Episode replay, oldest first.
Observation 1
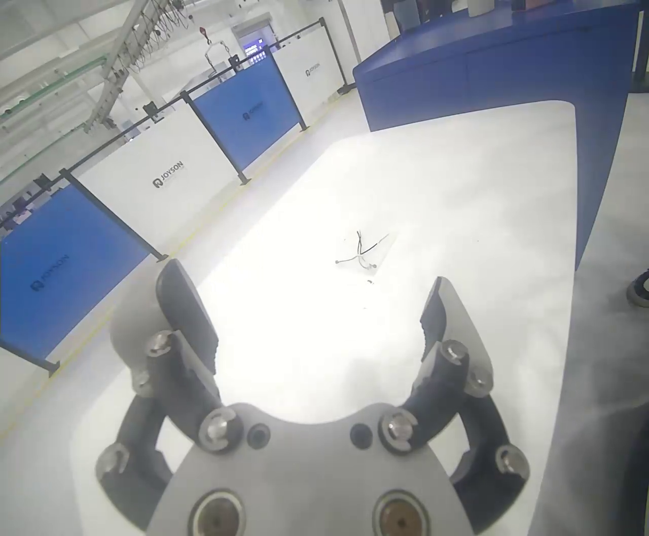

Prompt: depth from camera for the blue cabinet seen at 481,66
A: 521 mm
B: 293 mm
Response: A: 521 mm

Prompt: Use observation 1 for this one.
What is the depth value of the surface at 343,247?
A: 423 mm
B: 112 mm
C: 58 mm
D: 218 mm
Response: A: 423 mm

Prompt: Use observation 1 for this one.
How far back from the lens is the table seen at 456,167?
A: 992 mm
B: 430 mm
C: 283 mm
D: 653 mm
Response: B: 430 mm

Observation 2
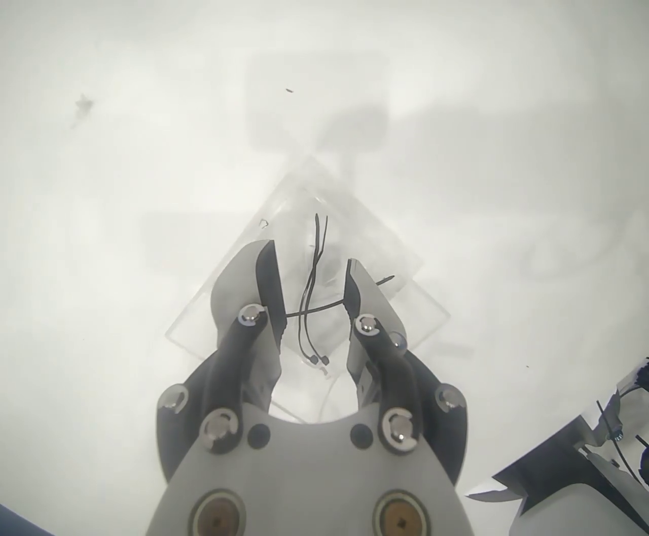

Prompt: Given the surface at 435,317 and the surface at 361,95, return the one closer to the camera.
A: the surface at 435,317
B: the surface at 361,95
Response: B: the surface at 361,95

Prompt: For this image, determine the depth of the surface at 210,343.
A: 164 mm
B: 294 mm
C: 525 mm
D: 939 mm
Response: A: 164 mm

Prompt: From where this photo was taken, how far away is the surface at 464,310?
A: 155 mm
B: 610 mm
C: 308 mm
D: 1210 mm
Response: A: 155 mm

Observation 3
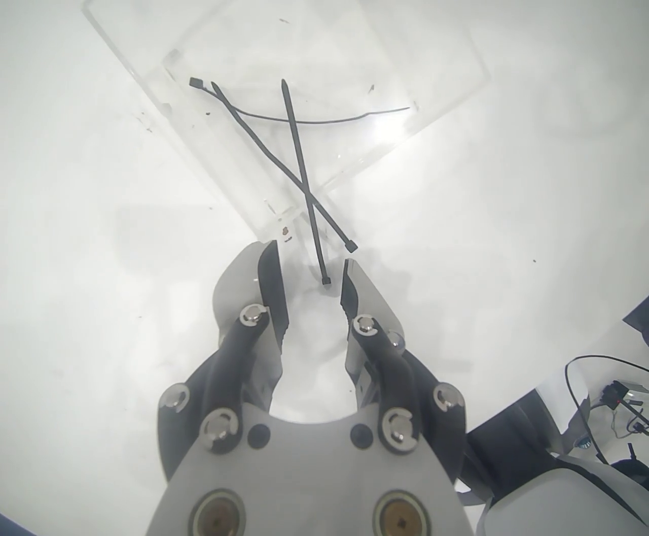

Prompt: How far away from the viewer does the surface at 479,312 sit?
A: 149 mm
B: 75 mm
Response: A: 149 mm

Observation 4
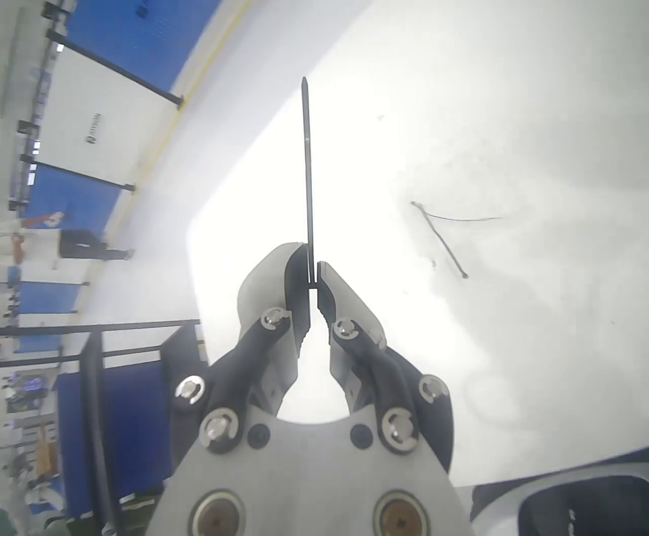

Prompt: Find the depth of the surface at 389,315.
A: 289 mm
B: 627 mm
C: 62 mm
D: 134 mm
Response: A: 289 mm

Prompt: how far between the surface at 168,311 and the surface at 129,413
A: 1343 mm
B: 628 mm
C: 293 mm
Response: A: 1343 mm

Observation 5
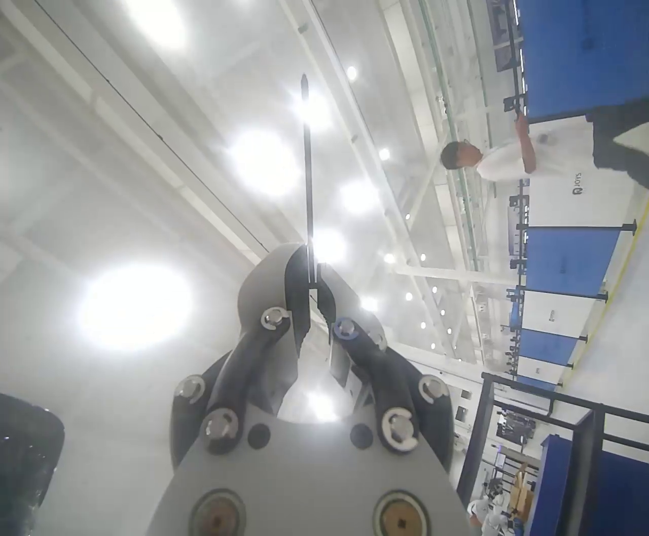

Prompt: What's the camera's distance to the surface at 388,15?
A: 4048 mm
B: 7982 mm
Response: A: 4048 mm

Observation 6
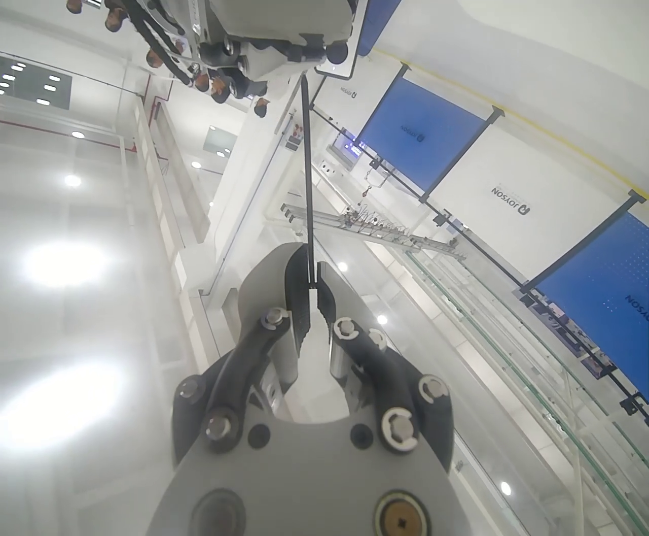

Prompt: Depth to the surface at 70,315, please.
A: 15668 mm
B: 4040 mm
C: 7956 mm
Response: B: 4040 mm

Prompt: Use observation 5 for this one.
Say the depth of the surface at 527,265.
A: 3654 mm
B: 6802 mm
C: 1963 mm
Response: A: 3654 mm

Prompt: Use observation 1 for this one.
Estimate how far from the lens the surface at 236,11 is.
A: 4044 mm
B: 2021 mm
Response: A: 4044 mm

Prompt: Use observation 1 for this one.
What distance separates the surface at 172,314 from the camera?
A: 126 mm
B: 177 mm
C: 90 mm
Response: C: 90 mm

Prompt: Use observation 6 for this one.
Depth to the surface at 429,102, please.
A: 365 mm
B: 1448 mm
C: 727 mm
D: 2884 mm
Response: D: 2884 mm

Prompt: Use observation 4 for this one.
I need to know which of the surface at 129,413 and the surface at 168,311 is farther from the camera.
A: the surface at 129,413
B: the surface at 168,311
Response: B: the surface at 168,311

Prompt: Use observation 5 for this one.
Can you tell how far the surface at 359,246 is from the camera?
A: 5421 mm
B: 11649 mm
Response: A: 5421 mm

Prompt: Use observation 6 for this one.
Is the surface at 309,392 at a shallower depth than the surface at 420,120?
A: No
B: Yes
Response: A: No

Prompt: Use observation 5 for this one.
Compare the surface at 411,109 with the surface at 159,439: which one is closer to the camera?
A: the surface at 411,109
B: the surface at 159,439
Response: B: the surface at 159,439

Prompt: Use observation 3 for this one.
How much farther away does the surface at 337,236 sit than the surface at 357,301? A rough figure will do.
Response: 27 mm

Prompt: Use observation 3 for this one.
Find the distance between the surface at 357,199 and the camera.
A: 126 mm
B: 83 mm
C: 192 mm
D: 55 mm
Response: A: 126 mm

